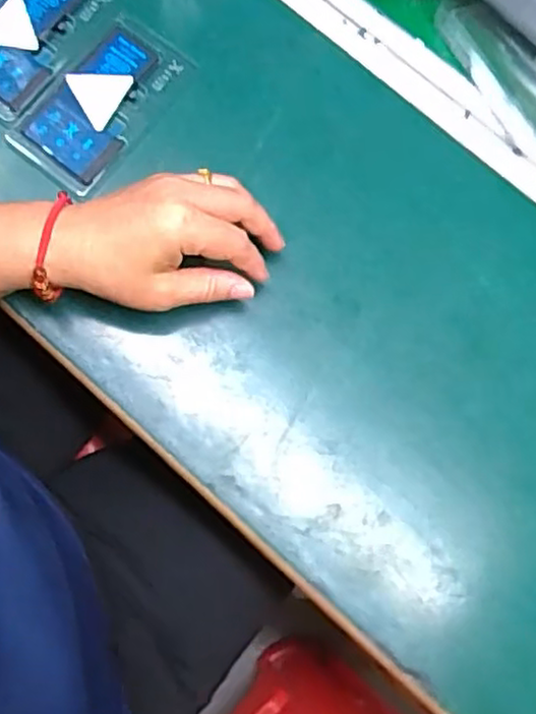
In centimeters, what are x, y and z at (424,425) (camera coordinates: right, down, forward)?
(9.8, 4.2, 47.3)

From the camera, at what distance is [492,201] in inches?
19.97

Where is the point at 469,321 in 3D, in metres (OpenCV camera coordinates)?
(0.132, -0.025, 0.486)

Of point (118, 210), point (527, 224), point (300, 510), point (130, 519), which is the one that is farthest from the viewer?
point (130, 519)

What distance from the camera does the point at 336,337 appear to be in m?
0.478

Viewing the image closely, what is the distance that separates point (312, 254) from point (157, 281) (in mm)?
128

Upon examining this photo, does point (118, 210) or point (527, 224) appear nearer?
point (118, 210)

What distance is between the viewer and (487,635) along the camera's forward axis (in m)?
0.460

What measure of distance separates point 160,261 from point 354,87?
20.7 cm

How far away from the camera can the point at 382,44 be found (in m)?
0.519

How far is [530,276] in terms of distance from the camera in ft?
1.638

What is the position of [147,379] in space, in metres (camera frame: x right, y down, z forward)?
(-0.079, 0.014, 0.459)

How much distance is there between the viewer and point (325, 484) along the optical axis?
0.462m

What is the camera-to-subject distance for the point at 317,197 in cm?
48.8

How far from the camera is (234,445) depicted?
458 millimetres

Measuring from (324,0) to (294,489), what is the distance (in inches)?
14.02

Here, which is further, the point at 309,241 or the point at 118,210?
the point at 309,241

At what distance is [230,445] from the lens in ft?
1.501

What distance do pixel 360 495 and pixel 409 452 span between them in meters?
0.042

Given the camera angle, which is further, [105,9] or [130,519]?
[130,519]

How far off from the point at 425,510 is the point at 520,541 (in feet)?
0.200

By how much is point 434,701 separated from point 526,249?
0.292m

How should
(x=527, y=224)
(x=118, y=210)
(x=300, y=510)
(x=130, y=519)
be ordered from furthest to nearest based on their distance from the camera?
(x=130, y=519), (x=527, y=224), (x=300, y=510), (x=118, y=210)
